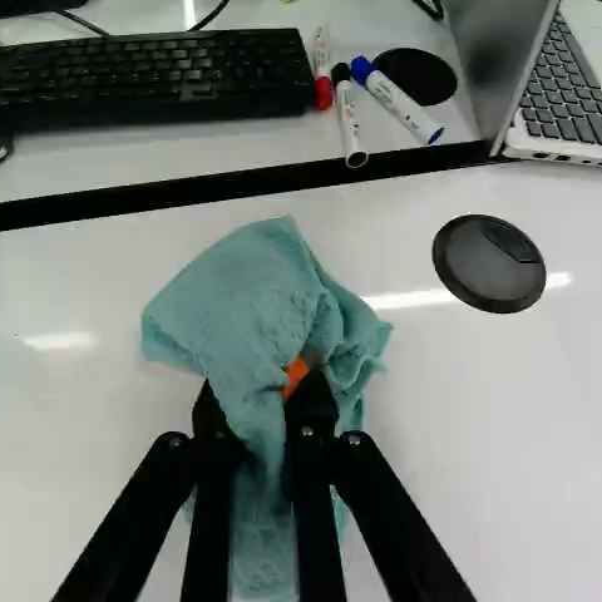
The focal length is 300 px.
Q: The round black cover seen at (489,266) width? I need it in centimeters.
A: Approx. 9.1 cm.
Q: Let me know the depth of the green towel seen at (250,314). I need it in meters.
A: Approx. 0.121 m.
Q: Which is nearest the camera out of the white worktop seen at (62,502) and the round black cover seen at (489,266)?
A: The white worktop.
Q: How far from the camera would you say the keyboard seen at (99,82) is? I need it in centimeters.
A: Approx. 26.8 cm.
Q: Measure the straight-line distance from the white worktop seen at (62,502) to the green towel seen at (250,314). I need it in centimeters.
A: Approx. 18.0 cm.
